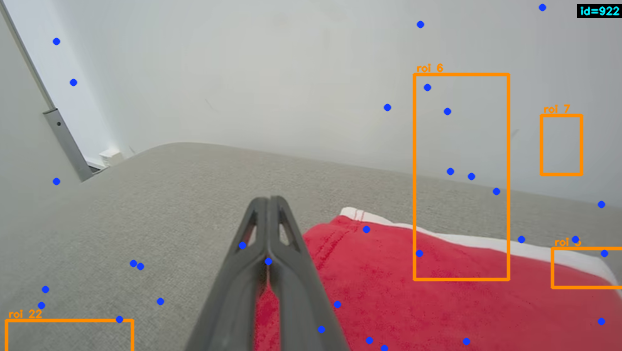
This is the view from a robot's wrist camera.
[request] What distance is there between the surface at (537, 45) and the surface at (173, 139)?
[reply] 770 millimeters
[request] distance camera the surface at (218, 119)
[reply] 700 millimeters
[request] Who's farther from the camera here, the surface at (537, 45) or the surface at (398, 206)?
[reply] The surface at (537, 45)
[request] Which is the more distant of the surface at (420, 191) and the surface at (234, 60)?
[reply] The surface at (234, 60)
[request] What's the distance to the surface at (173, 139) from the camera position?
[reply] 814 millimeters
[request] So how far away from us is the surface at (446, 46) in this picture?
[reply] 438 millimeters
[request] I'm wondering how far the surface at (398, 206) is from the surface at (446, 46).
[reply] 260 millimeters
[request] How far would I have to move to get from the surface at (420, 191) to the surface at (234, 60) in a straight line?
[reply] 454 millimeters
